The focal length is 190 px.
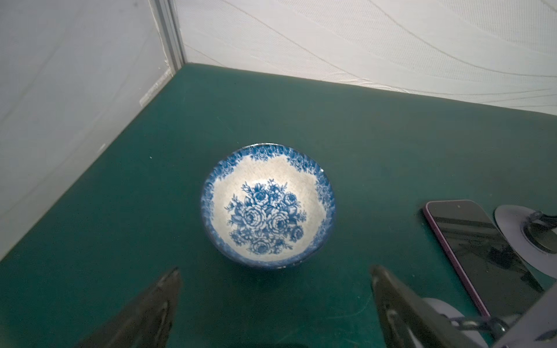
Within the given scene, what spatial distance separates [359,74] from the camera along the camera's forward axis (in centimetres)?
41.5

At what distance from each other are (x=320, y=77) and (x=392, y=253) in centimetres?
35.3

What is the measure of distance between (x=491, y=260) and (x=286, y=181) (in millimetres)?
224

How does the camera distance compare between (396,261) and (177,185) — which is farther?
(177,185)

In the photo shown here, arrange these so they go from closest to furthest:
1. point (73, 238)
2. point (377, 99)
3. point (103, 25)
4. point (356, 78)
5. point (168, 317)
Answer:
point (168, 317) → point (73, 238) → point (103, 25) → point (377, 99) → point (356, 78)

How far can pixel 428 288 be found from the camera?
18.5 cm

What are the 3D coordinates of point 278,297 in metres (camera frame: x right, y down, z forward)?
(0.002, 0.106, 0.171)

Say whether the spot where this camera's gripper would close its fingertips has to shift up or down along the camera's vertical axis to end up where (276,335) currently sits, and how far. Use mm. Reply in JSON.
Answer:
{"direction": "down", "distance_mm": 74}

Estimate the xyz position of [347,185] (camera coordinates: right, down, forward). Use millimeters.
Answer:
(94, 21, 254)

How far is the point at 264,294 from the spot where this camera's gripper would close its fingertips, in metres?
0.09

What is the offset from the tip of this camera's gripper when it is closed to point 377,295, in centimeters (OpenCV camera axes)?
(4.9, 0.6, -0.2)

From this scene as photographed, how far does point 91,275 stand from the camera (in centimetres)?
17.1

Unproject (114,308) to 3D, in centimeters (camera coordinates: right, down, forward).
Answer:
(-13.1, 10.7, 15.8)

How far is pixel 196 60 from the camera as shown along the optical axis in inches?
17.49

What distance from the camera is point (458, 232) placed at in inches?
8.50

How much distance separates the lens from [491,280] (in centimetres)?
19.0

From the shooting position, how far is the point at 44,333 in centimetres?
14.6

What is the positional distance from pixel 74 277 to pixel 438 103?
595mm

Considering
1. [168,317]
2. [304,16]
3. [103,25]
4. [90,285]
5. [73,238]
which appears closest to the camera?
[168,317]

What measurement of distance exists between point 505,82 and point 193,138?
0.60 m

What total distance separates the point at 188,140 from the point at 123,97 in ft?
0.52

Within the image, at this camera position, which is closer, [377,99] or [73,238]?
[73,238]

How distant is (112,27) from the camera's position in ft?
0.97

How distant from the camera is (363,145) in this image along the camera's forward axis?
0.30 m

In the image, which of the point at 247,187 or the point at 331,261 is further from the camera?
the point at 247,187

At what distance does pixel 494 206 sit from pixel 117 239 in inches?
17.41

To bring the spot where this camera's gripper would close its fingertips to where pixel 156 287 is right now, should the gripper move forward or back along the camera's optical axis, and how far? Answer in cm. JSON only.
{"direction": "back", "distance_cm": 1.8}
